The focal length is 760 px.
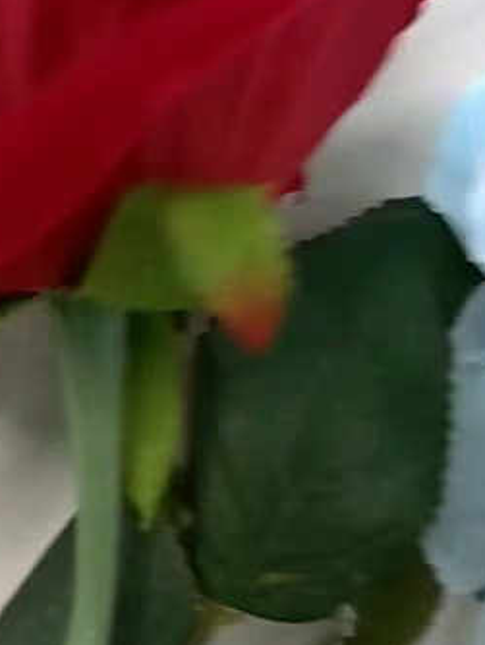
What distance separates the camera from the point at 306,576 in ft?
0.35

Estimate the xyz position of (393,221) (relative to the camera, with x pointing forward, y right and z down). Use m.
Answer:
(0.121, 0.023, -0.015)

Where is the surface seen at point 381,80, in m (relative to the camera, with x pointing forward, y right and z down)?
(0.143, 0.024, -0.042)

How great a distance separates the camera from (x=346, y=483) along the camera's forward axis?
106 mm

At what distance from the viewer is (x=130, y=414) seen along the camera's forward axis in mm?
106

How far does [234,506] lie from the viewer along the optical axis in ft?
0.35

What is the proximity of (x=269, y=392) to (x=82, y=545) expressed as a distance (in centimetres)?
3.4

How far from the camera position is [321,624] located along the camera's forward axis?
0.13m

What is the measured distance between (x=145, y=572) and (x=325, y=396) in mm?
36

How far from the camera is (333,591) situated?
0.11 meters

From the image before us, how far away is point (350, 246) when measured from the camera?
0.12 m

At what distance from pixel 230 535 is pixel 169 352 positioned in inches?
1.09

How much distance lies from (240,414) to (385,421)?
20 mm

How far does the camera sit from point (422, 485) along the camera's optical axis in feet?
0.36

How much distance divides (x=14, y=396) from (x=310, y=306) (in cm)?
4.7

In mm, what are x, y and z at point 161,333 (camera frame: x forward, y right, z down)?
(107, -11, 2)

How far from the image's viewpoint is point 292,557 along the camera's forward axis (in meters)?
0.11

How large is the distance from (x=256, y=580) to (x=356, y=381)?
0.105 feet
